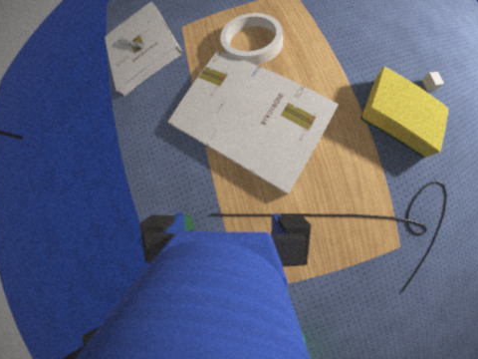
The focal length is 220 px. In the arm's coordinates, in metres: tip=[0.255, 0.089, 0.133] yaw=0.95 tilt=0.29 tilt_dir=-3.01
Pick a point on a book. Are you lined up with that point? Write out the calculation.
Book: pixel (254, 117)
Spot straight below the gripper: (250, 216)
Error right in the picture ~ 0.007 m
Error up in the picture ~ 0.122 m
Picture right, in the arm's axes = (cos(yaw), sin(yaw)) = (cos(0.95), sin(0.95)) = (0.582, 0.813)
Picture up, in the arm's axes = (-sin(yaw), cos(yaw)) = (-0.813, 0.582)
Move = error right * picture right + error up * picture up = 0.007 * (0.582, 0.813) + 0.122 * (-0.813, 0.582) = (-0.095, 0.077) m
Target = tip + move = (0.255, 0.089) + (-0.095, 0.077) = (0.160, 0.166) m
Distance to move = sqrt((-0.095)**2 + 0.077**2) = 0.122 m
Lined up (within 0.02 m)? 0.122 >= 0.02, so no
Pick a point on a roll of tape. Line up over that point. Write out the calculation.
Roll of tape: pixel (253, 22)
Spot straight below the gripper: (250, 216)
Error right in the picture ~ 0.010 m
Error up in the picture ~ 0.299 m
Picture right, in the arm's axes = (cos(yaw), sin(yaw)) = (cos(0.95), sin(0.95)) = (0.582, 0.813)
Picture up, in the arm's axes = (-sin(yaw), cos(yaw)) = (-0.813, 0.582)
Move = error right * picture right + error up * picture up = 0.010 * (0.582, 0.813) + 0.299 * (-0.813, 0.582) = (-0.237, 0.182) m
Target = tip + move = (0.255, 0.089) + (-0.237, 0.182) = (0.018, 0.271) m
Distance to move = sqrt((-0.237)**2 + 0.182**2) = 0.299 m
Lined up already (within 0.02 m)? 0.299 >= 0.02, so no
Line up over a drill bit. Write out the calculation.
Drill bit: pixel (132, 43)
Spot straight below the gripper: (250, 216)
Error right in the picture ~ -0.210 m
Error up in the picture ~ 0.296 m
Picture right, in the arm's axes = (cos(yaw), sin(yaw)) = (cos(0.95), sin(0.95)) = (0.582, 0.813)
Picture up, in the arm's axes = (-sin(yaw), cos(yaw)) = (-0.813, 0.582)
Move = error right * picture right + error up * picture up = -0.210 * (0.582, 0.813) + 0.296 * (-0.813, 0.582) = (-0.363, 0.002) m
Target = tip + move = (0.255, 0.089) + (-0.363, 0.002) = (-0.108, 0.091) m
Distance to move = sqrt((-0.363)**2 + 0.002**2) = 0.363 m
Lined up already (within 0.02 m)? 0.363 >= 0.02, so no
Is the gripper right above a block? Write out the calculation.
Block: pixel (432, 81)
Spot straight below the gripper: (250, 216)
Error right in the picture ~ 0.279 m
Error up in the picture ~ 0.182 m
Picture right, in the arm's axes = (cos(yaw), sin(yaw)) = (cos(0.95), sin(0.95)) = (0.582, 0.813)
Picture up, in the arm's axes = (-sin(yaw), cos(yaw)) = (-0.813, 0.582)
Move = error right * picture right + error up * picture up = 0.279 * (0.582, 0.813) + 0.182 * (-0.813, 0.582) = (0.014, 0.333) m
Target = tip + move = (0.255, 0.089) + (0.014, 0.333) = (0.269, 0.422) m
Distance to move = sqrt(0.014**2 + 0.333**2) = 0.333 m
Lined up (within 0.02 m)? 0.333 >= 0.02, so no
